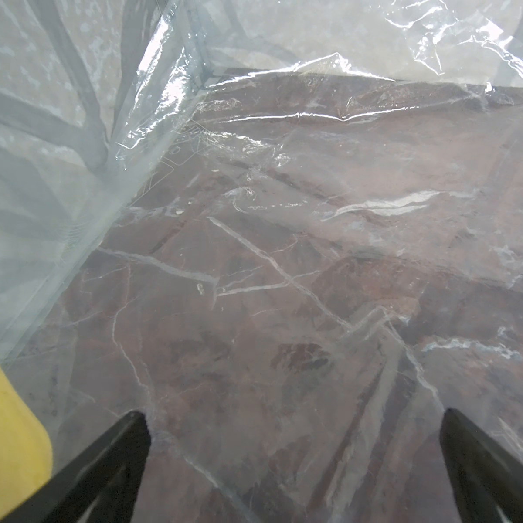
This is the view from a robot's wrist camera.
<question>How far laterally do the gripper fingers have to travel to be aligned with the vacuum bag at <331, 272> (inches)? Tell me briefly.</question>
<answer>1.0 inches to the right, more or less.</answer>
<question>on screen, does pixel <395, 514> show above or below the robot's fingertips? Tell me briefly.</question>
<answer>Pixel <395, 514> appears below the robot's fingertips in the image.</answer>
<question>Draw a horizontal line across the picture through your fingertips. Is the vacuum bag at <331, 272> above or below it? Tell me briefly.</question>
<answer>In the picture, the vacuum bag at <331, 272> is above the fingertips.</answer>
